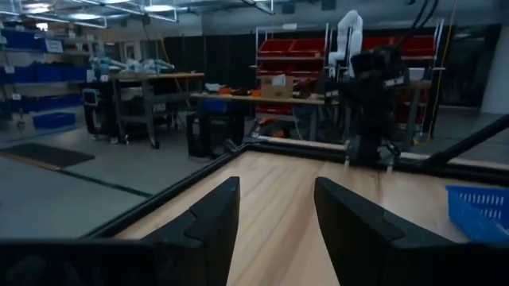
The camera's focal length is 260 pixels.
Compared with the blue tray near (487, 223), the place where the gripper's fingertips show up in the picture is higher.
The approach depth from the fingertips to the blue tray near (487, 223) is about 202 millimetres.
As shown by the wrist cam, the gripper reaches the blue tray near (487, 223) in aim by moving down.
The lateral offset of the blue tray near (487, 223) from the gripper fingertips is 312 millimetres right.
